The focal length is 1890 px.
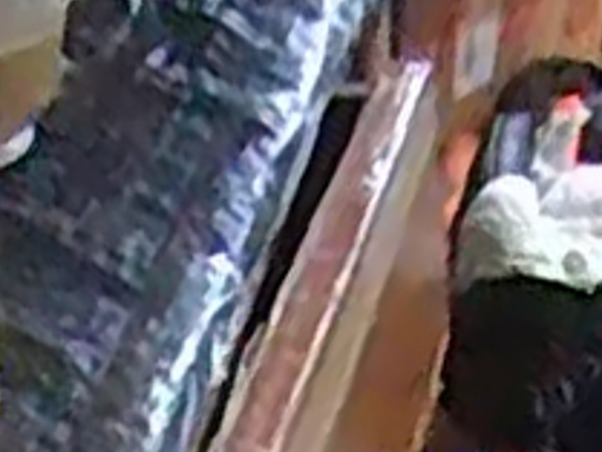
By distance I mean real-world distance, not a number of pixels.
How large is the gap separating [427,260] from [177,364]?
0.35 m

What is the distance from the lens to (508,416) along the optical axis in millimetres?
990

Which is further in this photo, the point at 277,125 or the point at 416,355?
the point at 416,355

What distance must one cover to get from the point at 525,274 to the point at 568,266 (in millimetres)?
22

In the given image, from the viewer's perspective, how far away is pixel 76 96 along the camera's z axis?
668 mm

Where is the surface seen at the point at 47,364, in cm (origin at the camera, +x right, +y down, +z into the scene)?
(-7.2, 3.9, 53.1)

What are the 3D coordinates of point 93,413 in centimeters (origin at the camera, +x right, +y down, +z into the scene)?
(-5.7, 5.2, 51.8)

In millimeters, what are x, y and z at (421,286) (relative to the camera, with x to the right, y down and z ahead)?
(54, 27, 848)

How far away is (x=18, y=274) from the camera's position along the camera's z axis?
0.57 m

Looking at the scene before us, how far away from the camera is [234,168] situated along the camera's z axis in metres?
0.64

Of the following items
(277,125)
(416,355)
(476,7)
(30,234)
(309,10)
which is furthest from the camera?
(476,7)

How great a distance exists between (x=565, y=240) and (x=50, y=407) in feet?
1.68

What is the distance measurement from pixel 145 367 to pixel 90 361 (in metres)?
0.02

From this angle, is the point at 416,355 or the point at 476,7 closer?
the point at 416,355

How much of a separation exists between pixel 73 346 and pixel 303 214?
0.473ft

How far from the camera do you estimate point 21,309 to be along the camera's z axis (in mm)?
556

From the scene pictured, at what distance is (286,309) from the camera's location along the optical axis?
623 millimetres

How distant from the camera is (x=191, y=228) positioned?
1.981 ft

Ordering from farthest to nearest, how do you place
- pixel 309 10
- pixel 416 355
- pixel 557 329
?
pixel 557 329
pixel 416 355
pixel 309 10

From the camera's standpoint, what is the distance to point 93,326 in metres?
0.55

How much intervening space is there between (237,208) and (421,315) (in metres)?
0.25

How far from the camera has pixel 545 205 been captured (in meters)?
1.02
